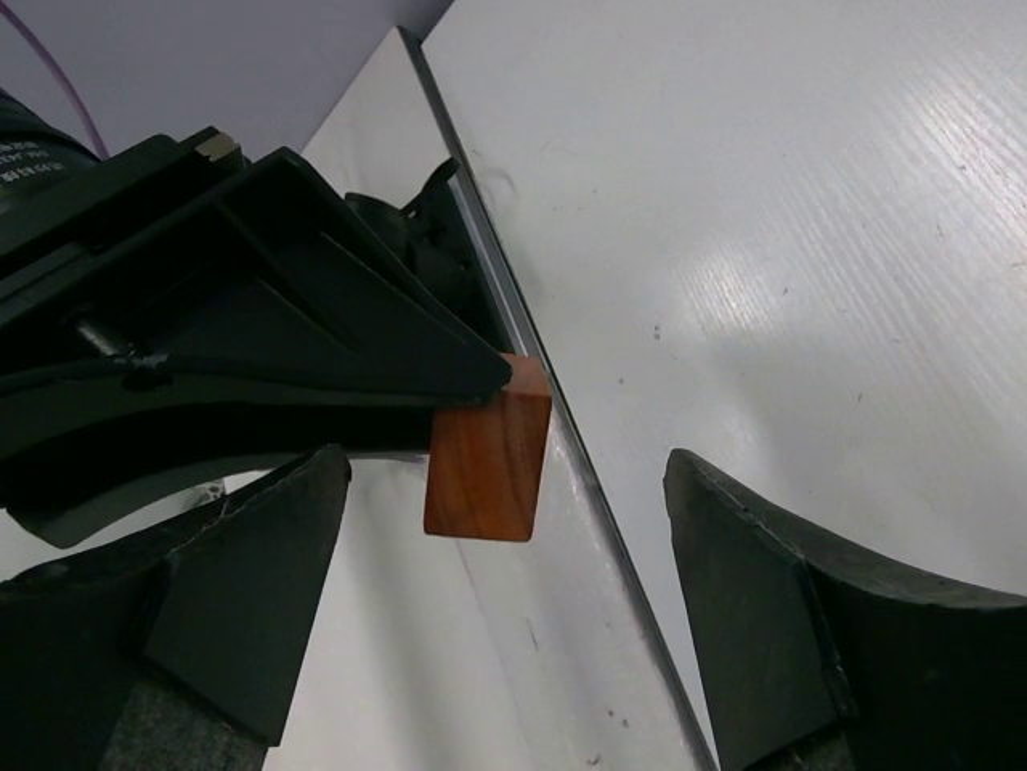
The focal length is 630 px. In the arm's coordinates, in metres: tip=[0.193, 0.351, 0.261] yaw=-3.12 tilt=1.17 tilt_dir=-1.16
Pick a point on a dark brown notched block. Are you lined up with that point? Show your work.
Dark brown notched block: pixel (487, 450)
Where the gripper would land if lowered straight down: (550, 461)
Gap right in the picture ≈ -0.012 m
Gap up in the picture ≈ 0.002 m
Picture right, in the arm's axes = (cos(yaw), sin(yaw)) = (cos(-3.12), sin(-3.12)) = (-1.000, -0.022)
Picture up, in the arm's axes = (-sin(yaw), cos(yaw)) = (0.022, -1.000)
Move = gap right · picture right + gap up · picture up = -0.012 · (-1.000, -0.022) + 0.002 · (0.022, -1.000) = (0.012, -0.002) m
Target = tip + move = (0.193, 0.351) + (0.012, -0.002) = (0.205, 0.349) m
Distance to move = √(0.012² + (-0.002)²) = 0.012 m
Lined up (within 0.02 m)? 0.012 < 0.02, so yes
